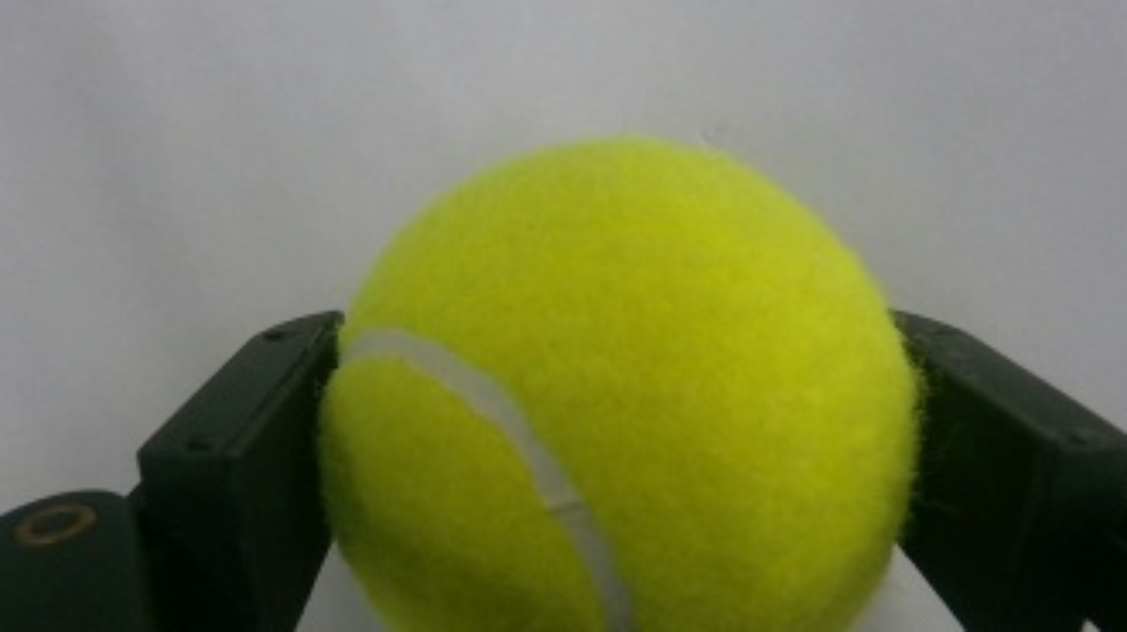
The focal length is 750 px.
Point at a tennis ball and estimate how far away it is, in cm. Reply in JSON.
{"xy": [616, 421], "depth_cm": 6.9}
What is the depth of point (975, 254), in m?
0.130
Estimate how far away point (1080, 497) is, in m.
0.070
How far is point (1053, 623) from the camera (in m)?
0.076
